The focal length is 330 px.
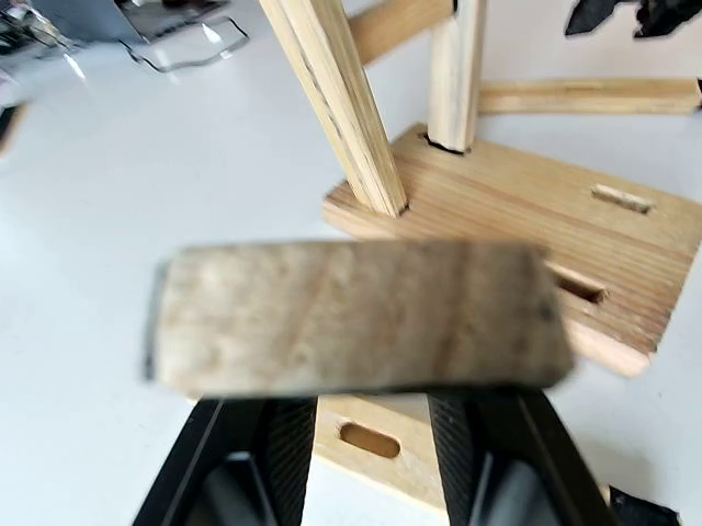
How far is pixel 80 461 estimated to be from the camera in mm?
189

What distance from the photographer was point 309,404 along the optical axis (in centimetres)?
7.9

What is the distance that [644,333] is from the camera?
17.2 cm

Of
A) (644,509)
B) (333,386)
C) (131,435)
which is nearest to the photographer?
(333,386)

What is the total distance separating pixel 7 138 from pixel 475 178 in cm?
66.9

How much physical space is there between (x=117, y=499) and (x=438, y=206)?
10.47 inches

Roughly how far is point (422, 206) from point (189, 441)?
8.94 inches

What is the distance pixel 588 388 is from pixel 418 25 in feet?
0.742

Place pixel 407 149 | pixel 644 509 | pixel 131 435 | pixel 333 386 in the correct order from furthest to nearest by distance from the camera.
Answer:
pixel 407 149
pixel 131 435
pixel 644 509
pixel 333 386

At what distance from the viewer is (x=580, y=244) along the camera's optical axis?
0.210m

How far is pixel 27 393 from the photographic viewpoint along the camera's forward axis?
0.219 metres

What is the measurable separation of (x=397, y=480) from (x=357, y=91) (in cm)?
19.7

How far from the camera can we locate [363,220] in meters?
0.247

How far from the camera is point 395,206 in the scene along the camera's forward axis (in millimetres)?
238

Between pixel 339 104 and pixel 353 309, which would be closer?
pixel 353 309

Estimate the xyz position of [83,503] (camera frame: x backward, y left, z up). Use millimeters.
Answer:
(-176, 148, -118)

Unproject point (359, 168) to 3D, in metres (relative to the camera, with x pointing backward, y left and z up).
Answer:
(-0.217, 0.000, 0.076)

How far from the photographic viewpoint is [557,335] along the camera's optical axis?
59mm

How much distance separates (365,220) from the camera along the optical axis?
0.246 meters

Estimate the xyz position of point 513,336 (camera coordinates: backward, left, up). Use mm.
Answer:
(-56, -26, -9)

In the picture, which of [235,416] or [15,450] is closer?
[235,416]

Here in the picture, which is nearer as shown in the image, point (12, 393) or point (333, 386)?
point (333, 386)

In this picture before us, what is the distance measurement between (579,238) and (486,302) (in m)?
0.199
